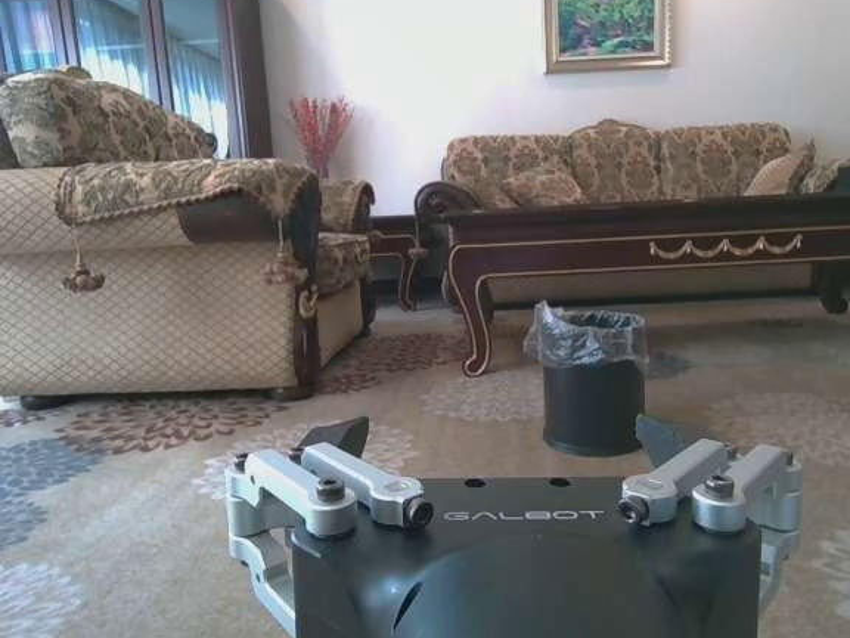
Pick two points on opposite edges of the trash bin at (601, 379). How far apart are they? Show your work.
Physical span ~ 20.5 cm
Endpoints: (544, 378), (644, 381)
Apparent span = sqrt((644 - 544)**2 + (381 - 378)**2) = 100 px
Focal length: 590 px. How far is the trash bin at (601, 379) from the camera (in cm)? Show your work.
Depth = focal length * physical span / apparent span = 590 * 20.5 / 100 = 121.0 cm
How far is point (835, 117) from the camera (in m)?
3.717
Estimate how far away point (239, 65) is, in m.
3.388
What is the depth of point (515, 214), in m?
1.737
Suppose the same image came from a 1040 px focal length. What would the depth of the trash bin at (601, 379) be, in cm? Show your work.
Depth = focal length * physical span / apparent span = 1040 * 20.5 / 100 = 213.2 cm
